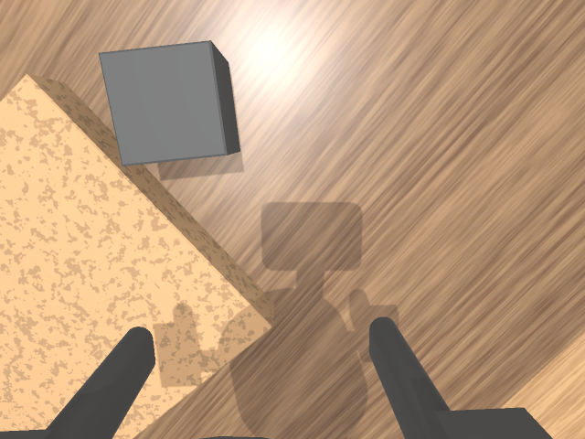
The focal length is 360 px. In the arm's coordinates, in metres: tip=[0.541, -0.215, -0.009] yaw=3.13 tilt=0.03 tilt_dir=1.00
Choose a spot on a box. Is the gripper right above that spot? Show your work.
Box: at (102, 268)
Going straight down, the gripper lands at: (271, 269)
Gap right in the picture ~ -0.083 m
Gap up in the picture ~ 0.014 m
Picture right, in the arm's axes = (cos(yaw), sin(yaw)) = (cos(3.13), sin(3.13)) = (-1.000, 0.012)
Picture up, in the arm's axes = (-sin(yaw), cos(yaw)) = (-0.012, -1.000)
Move = gap right * picture right + gap up * picture up = -0.083 * (-1.000, 0.012) + 0.014 * (-0.012, -1.000) = (0.083, -0.015) m
Target = tip + move = (0.541, -0.215) + (0.083, -0.015) = (0.624, -0.230) m
Distance to move = sqrt(0.083**2 + (-0.015)**2) = 0.084 m
Lined up (within 0.02 m)? 0.084 >= 0.02, so no
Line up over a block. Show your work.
Block: at (170, 102)
Going straight down, the gripper lands at: (271, 269)
Gap right in the picture ~ -0.036 m
Gap up in the picture ~ 0.091 m
Picture right, in the arm's axes = (cos(yaw), sin(yaw)) = (cos(3.13), sin(3.13)) = (-1.000, 0.012)
Picture up, in the arm's axes = (-sin(yaw), cos(yaw)) = (-0.012, -1.000)
Move = gap right * picture right + gap up * picture up = -0.036 * (-1.000, 0.012) + 0.091 * (-0.012, -1.000) = (0.035, -0.091) m
Target = tip + move = (0.541, -0.215) + (0.035, -0.091) = (0.576, -0.306) m
Distance to move = sqrt(0.035**2 + (-0.091)**2) = 0.097 m
Already lined up (within 0.02 m)? 0.097 >= 0.02, so no
